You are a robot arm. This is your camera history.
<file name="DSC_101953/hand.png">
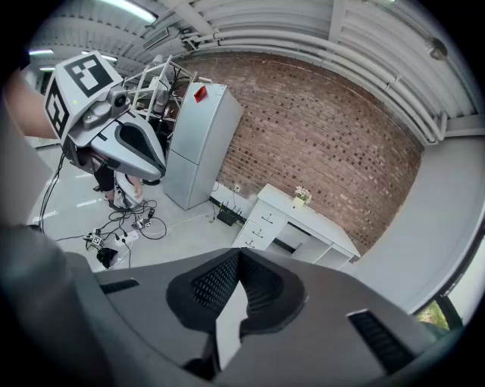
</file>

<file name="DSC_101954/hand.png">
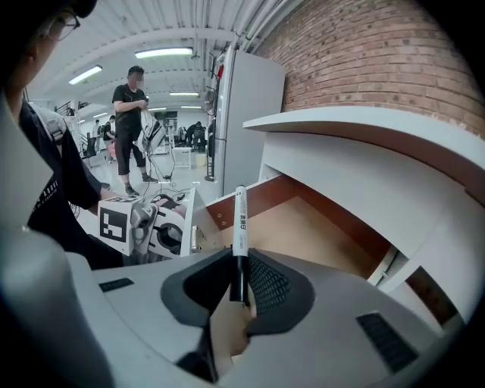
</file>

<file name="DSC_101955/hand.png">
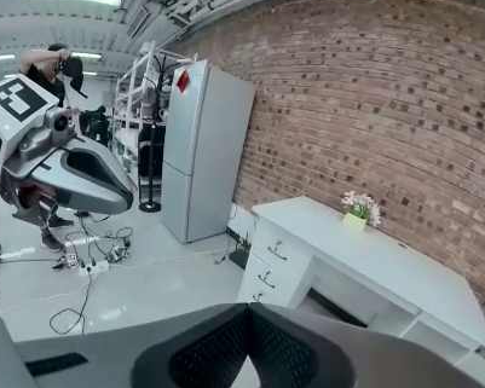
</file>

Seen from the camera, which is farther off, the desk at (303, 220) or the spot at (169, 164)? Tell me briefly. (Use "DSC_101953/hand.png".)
Probably the spot at (169, 164).
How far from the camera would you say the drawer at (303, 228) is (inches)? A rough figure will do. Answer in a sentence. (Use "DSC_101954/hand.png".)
It's 10 inches away.
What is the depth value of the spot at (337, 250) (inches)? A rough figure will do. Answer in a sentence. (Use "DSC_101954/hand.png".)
The camera is 7 inches from the spot at (337, 250).
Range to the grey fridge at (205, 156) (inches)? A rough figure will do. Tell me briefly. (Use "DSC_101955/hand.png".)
Depth: 59 inches.
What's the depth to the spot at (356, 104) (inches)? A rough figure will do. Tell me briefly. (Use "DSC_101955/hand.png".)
42 inches or so.
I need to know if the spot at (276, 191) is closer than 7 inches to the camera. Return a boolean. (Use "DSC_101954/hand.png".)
false
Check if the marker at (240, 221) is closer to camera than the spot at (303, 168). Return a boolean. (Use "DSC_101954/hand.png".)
true
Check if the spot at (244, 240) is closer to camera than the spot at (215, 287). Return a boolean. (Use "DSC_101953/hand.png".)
false
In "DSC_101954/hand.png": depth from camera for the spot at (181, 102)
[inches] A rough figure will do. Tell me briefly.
Roughly 144 inches from the viewpoint.
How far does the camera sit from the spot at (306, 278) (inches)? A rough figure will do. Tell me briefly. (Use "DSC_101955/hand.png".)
Estimated at 36 inches.
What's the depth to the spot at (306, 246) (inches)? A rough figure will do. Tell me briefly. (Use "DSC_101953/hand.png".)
About 52 inches.
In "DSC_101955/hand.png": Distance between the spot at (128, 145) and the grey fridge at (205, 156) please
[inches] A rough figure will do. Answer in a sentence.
It's about 78 inches.
